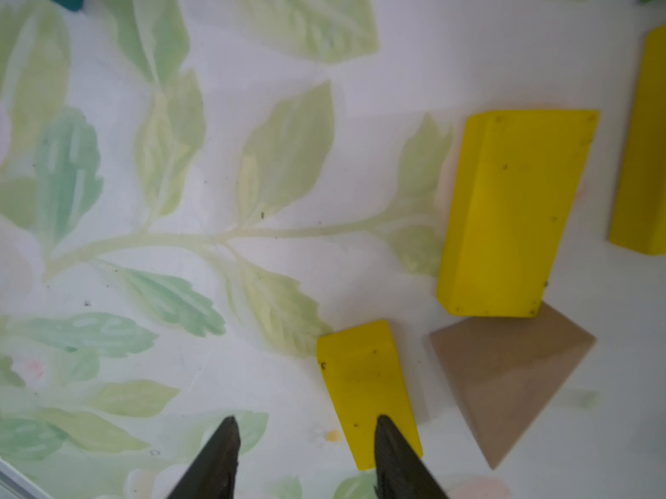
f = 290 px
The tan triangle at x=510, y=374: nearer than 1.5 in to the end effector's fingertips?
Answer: No.
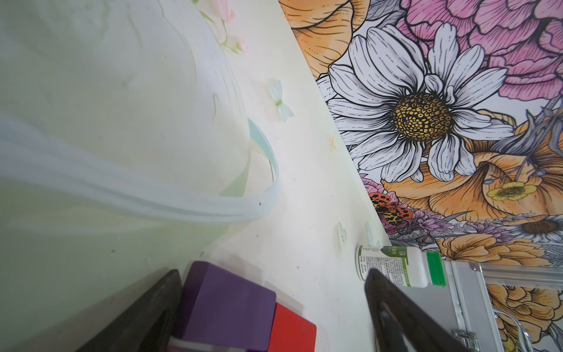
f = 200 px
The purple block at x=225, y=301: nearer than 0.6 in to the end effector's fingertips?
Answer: No.
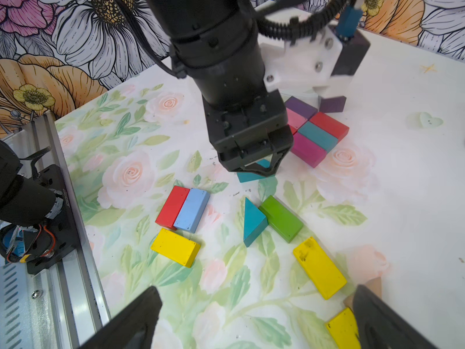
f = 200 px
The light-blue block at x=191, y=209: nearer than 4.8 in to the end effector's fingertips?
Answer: No.
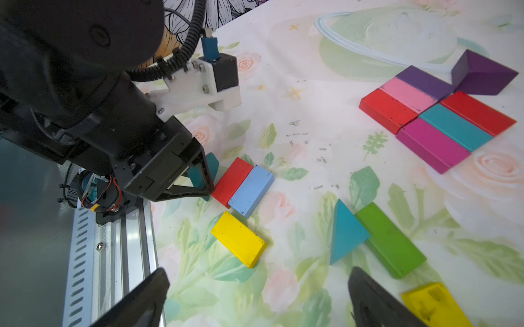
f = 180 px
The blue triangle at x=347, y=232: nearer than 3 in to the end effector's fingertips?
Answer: No.
